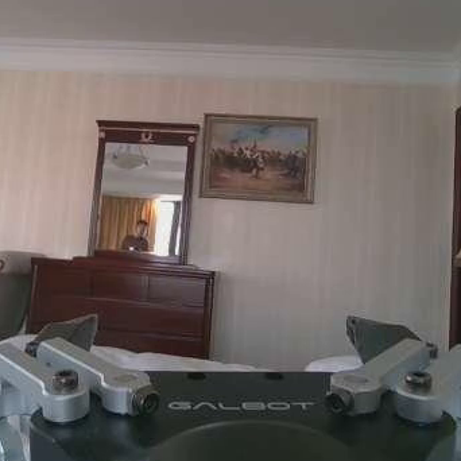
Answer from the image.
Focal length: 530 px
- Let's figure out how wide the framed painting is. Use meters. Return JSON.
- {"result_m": 0.80}
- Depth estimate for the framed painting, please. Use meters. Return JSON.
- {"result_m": 3.79}
